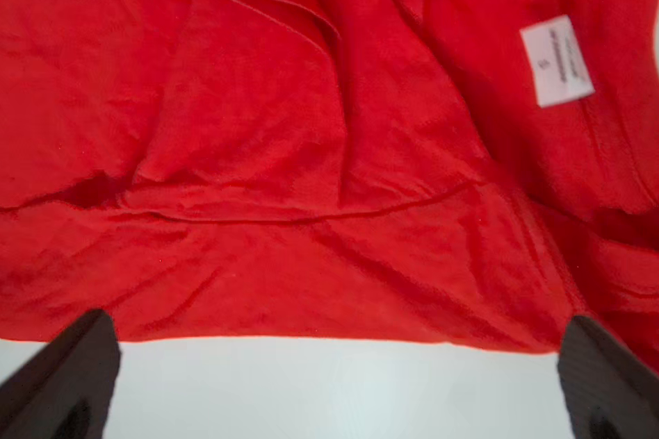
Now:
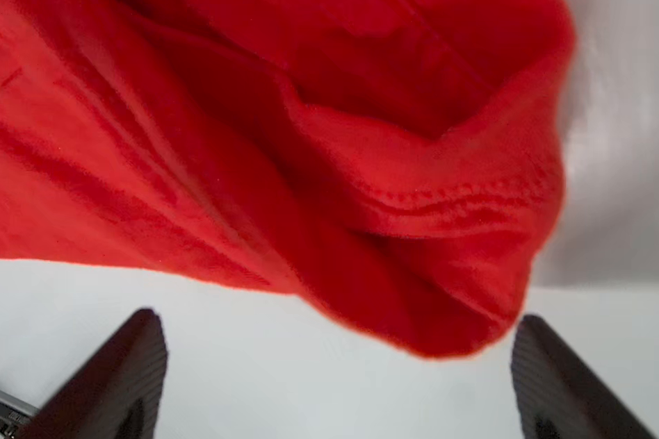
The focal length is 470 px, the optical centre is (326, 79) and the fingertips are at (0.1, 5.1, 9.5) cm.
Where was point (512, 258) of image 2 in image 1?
out of view
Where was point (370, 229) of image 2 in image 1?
[614, 308]
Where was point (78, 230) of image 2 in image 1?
[357, 311]
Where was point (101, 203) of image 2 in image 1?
[405, 292]
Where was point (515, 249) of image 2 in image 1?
out of view
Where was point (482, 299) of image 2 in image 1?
out of view
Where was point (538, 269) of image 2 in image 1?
out of view
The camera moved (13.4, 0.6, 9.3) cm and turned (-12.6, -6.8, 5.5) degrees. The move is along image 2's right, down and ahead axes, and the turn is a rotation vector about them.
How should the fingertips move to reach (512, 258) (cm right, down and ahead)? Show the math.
In image 1: out of view, so can't triangulate
Estimated depth ≈ 8.5 cm
Right of the camera ≈ 3.4 cm
Down from the camera ≈ 3.0 cm
From the fingertips = (right, down, depth) − fingertips = (3.4, 3.0, 8.5) − (0.1, 5.1, 9.5) = (3.3, -2.1, -1.0) cm
Between the fingers? no
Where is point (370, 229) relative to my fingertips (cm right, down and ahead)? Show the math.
In image 1: (614, 308)
Lens distortion: small
Without the rotation = (614, 308) rotated by (12.6, 6.8, -5.5) degrees = (688, 174)
Parallax in x = 688 − 370 = 318 px
Pixels from centre = 688 − 326 = 362 px
Depth = (focal length × move right − pixels from centre × move ahead) ÷ parallax = (470 × 13.4 − 362 × 9.3) ÷ 318 = (6298 − 3366.6) ÷ 318 = 2931.4 ÷ 318 = 9.2 cm
Right of the camera = (x − centre x) × depth ÷ focal length = (370 − 326) × 9.2 ÷ 470 = 0.9 cm
Down from the camera = (y − centre y) × depth ÷ focal length = (229 − 79) × 9.2 ÷ 470 = 2.9 cm
From the fingertips = (right, down, depth) − fingertips = (0.9, 2.9, 9.2) − (0.1, 5.1, 9.5) = (0.8, -2.2, -0.3) cm
Between the fingers? no
